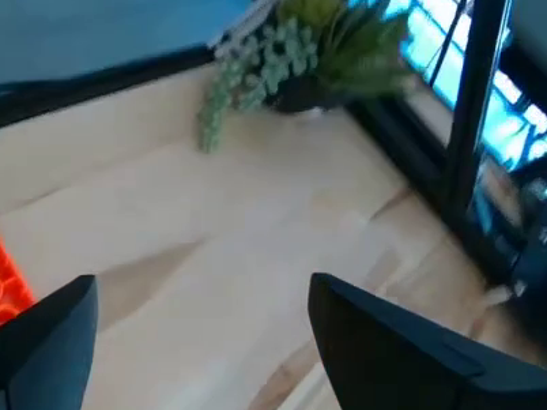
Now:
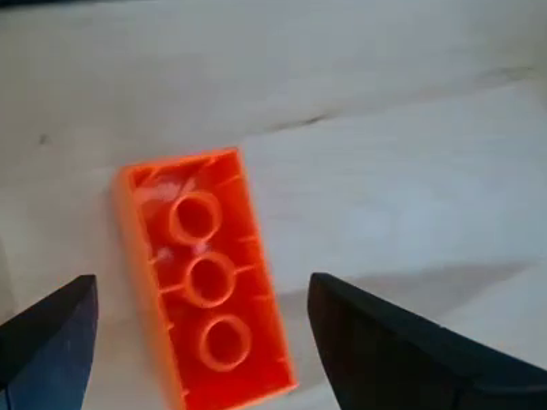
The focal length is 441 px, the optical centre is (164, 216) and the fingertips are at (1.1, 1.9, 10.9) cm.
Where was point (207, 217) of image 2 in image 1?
out of view
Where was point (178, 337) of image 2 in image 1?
out of view
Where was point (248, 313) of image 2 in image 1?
[15, 301]
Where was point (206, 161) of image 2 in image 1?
out of view
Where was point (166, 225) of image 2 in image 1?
out of view
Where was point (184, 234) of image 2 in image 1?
out of view
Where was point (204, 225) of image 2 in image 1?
out of view
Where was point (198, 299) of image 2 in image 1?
out of view
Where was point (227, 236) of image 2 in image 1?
out of view
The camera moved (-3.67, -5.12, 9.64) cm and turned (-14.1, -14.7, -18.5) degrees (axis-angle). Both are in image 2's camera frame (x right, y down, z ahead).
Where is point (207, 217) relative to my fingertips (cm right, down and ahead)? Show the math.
Match in image 1: out of view, so can't triangulate
Depth by eye ≈ 10.7 cm
Right of the camera = (x - centre x) × depth / focal length = (207 - 164) × 10.7 / 441 = 1.0 cm
Down from the camera = (y - centre y) × depth / focal length = (217 - 216) × 10.7 / 441 = 0.0 cm
From the fingertips = (right, down, depth) - fingertips = (1.0, 0.0, 10.7) - (1.1, 1.9, 10.9) = (-0.1, -1.9, -0.2) cm
If I closed now, would that point be between the fingertips? maybe
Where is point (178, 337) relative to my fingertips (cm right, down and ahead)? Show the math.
Match in image 1: out of view, so can't triangulate
Depth by eye ≈ 10.8 cm
Right of the camera = (x - centre x) × depth / focal length = (178 - 164) × 10.8 / 441 = 0.3 cm
Down from the camera = (y - centre y) × depth / focal length = (337 - 216) × 10.8 / 441 = 3.0 cm
From the fingertips = (right, down, depth) - fingertips = (0.3, 3.0, 10.8) - (1.1, 1.9, 10.9) = (-0.8, 1.1, -0.1) cm
If I closed now, would that point be between the fingertips? yes
